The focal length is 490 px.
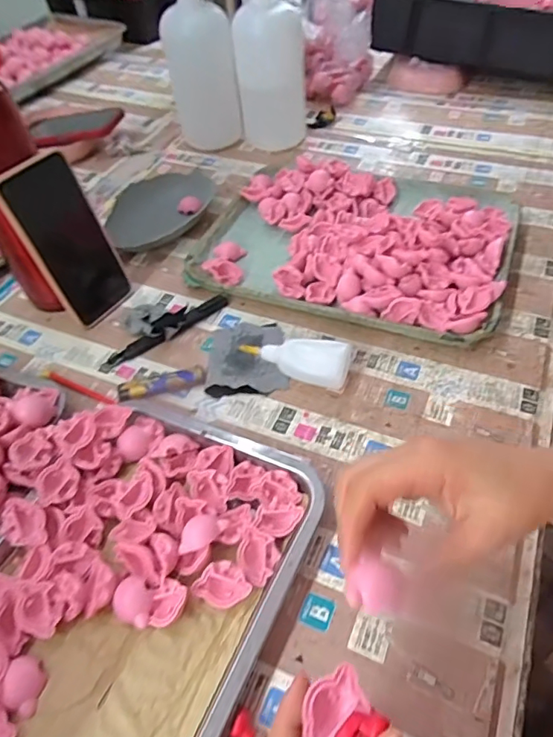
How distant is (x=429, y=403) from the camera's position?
0.434 meters

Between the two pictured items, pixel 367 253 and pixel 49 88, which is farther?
pixel 49 88

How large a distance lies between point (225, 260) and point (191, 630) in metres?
0.367

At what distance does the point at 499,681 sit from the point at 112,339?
0.440 m

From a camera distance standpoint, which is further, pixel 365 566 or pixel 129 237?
pixel 129 237

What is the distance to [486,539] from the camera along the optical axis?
9.14 inches

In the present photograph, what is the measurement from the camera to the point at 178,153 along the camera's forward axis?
0.760 m

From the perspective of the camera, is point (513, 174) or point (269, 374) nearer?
point (269, 374)

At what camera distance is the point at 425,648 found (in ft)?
1.009

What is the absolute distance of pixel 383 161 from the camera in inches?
27.41

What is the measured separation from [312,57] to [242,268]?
1.517ft

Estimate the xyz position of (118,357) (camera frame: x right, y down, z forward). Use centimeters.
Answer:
(-15.6, -1.1, 49.2)

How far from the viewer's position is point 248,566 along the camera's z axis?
33.8cm

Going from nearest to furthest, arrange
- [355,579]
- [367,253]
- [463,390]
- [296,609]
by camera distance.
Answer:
[355,579]
[296,609]
[463,390]
[367,253]

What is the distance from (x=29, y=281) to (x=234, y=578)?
0.388 meters

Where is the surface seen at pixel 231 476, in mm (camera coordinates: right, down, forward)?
(-35, 83, 379)

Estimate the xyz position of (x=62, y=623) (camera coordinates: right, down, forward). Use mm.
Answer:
(-143, 170, 331)

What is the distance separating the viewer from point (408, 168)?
0.684 meters

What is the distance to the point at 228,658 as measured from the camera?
1.023ft

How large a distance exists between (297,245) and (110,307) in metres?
0.221

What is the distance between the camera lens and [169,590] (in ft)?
1.085

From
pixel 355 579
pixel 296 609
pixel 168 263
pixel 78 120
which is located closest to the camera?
pixel 355 579

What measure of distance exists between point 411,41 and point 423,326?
635 millimetres
